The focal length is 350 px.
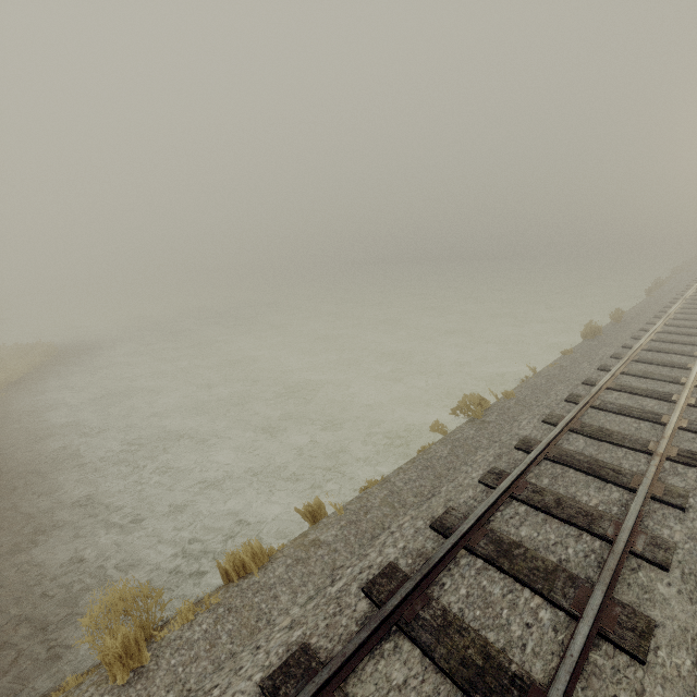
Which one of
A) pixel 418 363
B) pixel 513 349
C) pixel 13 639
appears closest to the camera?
pixel 13 639

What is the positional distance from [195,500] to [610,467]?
8075mm

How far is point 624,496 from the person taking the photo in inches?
218

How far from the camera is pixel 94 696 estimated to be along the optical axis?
3.60m

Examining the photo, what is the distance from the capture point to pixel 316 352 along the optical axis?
18.0 m

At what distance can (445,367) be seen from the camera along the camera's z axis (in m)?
15.2

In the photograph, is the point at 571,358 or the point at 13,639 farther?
the point at 571,358

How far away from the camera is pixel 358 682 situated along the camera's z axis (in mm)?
3426

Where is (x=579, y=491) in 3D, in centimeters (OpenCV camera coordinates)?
(377, 234, 568)

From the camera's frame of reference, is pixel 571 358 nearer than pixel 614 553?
No

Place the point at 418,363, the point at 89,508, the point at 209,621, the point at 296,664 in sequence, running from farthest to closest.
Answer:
the point at 418,363
the point at 89,508
the point at 209,621
the point at 296,664

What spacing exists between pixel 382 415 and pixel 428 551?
20.6 feet

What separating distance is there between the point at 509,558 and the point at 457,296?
3039 centimetres

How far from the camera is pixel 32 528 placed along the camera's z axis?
22.4ft

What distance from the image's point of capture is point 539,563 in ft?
14.6

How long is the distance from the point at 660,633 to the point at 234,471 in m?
7.71

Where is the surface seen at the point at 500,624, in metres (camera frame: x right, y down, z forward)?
(1.68, 3.04, 3.84)

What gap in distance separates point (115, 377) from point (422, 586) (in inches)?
633

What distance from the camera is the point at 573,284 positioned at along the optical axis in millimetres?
34344

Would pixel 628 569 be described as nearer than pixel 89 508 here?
Yes

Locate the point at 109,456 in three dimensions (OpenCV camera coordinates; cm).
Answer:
(-633, 287, 923)

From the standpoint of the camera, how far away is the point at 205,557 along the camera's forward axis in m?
6.04
